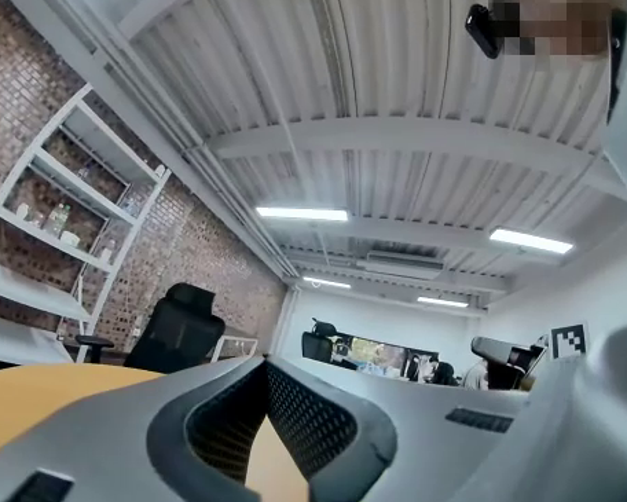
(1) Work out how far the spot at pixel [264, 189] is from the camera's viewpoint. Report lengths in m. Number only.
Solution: 3.033
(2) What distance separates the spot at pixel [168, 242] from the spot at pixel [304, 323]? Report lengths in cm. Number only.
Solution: 436.2
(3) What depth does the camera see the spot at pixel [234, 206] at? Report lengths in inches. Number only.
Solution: 113.1
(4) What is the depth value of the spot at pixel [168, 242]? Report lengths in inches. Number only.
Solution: 83.2
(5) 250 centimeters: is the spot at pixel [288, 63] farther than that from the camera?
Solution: No
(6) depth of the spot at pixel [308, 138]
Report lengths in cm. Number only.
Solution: 179.2
